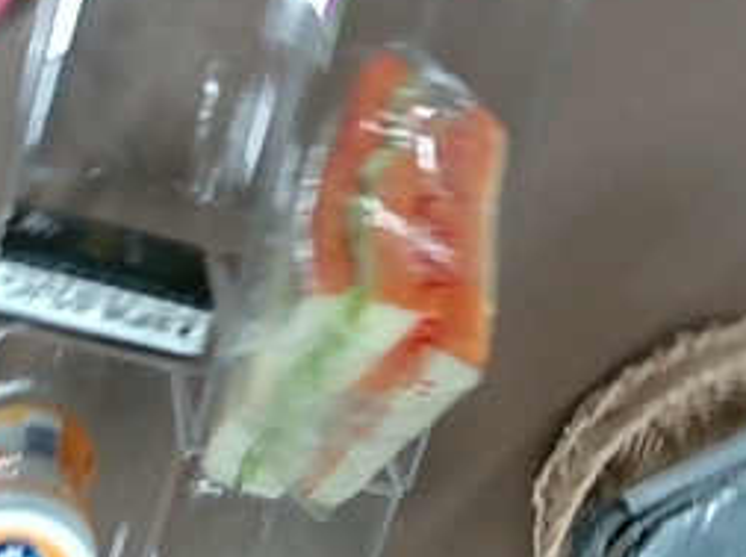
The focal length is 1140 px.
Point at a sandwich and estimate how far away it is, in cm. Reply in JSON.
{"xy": [378, 272], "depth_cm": 26.5}
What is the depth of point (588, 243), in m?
0.535
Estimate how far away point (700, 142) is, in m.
0.528
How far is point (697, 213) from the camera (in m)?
0.537
